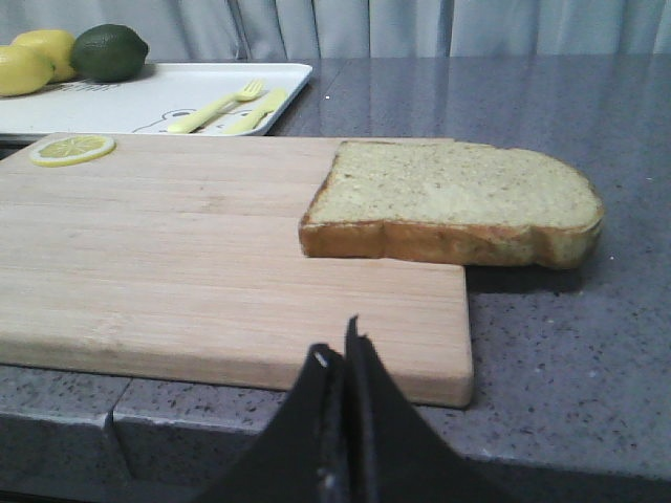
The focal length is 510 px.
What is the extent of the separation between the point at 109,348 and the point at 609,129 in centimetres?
41.7

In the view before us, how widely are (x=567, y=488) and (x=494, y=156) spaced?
188mm

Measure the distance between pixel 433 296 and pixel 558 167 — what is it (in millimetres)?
126

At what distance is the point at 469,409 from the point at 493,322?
0.174ft

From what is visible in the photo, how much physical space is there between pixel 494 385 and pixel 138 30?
2.489 ft

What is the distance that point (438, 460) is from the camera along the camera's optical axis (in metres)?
0.070

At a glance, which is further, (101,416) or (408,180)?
(408,180)

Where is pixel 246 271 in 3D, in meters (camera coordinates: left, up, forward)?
(0.040, -0.015, 0.242)

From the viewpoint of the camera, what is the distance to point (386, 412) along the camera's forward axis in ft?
0.272

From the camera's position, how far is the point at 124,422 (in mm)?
191

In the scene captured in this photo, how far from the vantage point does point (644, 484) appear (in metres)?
0.164

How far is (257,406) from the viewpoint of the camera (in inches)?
7.59

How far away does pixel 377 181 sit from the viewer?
0.281 m

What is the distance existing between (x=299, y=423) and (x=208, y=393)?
0.426 ft

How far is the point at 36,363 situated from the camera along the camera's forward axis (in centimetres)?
21.4

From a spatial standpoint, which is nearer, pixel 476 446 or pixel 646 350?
pixel 476 446

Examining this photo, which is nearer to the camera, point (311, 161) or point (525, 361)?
point (525, 361)

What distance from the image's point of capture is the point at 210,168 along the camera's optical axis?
354mm

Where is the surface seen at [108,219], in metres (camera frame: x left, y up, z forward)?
(0.127, 0.011, 0.295)

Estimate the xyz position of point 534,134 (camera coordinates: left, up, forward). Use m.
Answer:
(-0.168, 0.087, 0.432)

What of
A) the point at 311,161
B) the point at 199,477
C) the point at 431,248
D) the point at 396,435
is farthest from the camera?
the point at 311,161

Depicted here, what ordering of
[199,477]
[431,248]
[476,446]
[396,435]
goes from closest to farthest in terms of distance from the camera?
[396,435] → [476,446] → [199,477] → [431,248]

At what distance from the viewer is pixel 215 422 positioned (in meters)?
0.187
